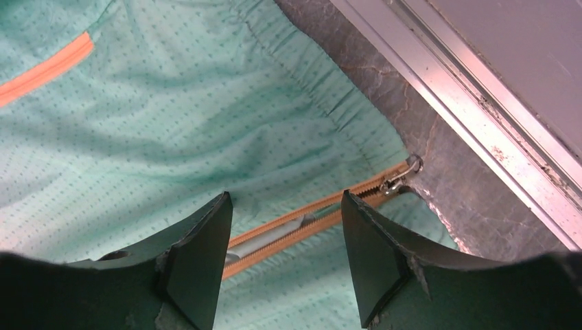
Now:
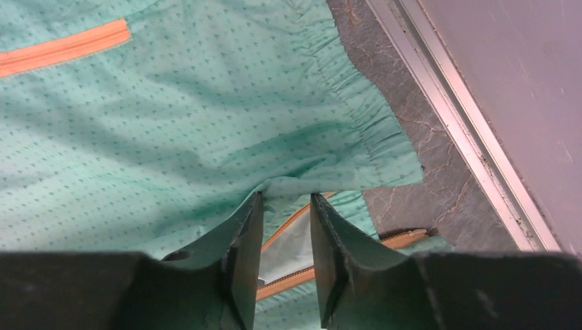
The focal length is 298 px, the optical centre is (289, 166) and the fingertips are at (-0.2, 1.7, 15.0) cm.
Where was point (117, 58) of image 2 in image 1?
[87, 67]
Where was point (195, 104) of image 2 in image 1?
[145, 94]
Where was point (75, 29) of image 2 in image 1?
[53, 50]
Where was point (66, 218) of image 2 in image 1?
[79, 213]
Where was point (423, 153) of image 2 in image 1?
[375, 101]
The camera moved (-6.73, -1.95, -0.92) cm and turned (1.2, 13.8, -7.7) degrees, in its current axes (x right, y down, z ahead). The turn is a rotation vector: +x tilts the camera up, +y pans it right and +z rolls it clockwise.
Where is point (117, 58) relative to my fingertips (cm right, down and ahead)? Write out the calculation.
Match in image 1: (87, 67)
Lens distortion: small
Corrected for the turn = (87, 67) rotated by (-1.2, -13.8, 7.7) degrees = (-18, 15)
Disparity in x = -18 − 117 = -135 px
Pixels from centre = -18 − 289 = -307 px
Depth = (focal length × move right − pixels from centre × move ahead) / disparity = (298 × (-6.73) − (-307) × (-0.92)) / (-135) = (-2005.54 − 282.44) / (-135) = -2287.98 / (-135) = 16.9 cm
Right of the camera = (x − centre x) × depth / focal length = (117 − 289) × 16.9 / 298 = -9.8 cm
Down from the camera = (y − centre y) × depth / focal length = (58 − 166) × 16.9 / 298 = -6.1 cm
Offset = (right, down, depth) − fingertips = (-9.8, -6.1, 16.9) − (-0.2, 1.7, 15.0) = (-9.6, -7.8, 1.9) cm
Between the fingers? no
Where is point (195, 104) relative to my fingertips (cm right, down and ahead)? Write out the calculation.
Match in image 1: (145, 94)
Lens distortion: small
Corrected for the turn = (145, 94) rotated by (-1.2, -13.8, 7.7) degrees = (57, 63)
Disparity in x = 57 − 195 = -138 px
Pixels from centre = 57 − 289 = -232 px
Depth = (focal length × move right − pixels from centre × move ahead) / disparity = (298 × (-6.73) − (-232) × (-0.92)) / (-138) = (-2005.54 − 213.44) / (-138) = -2218.98 / (-138) = 16.1 cm
Right of the camera = (x − centre x) × depth / focal length = (195 − 289) × 16.1 / 298 = -5.1 cm
Down from the camera = (y − centre y) × depth / focal length = (104 − 166) × 16.1 / 298 = -3.3 cm
Offset = (right, down, depth) − fingertips = (-5.1, -3.3, 16.1) − (-0.2, 1.7, 15.0) = (-4.9, -5.0, 1.1) cm
Between the fingers? no
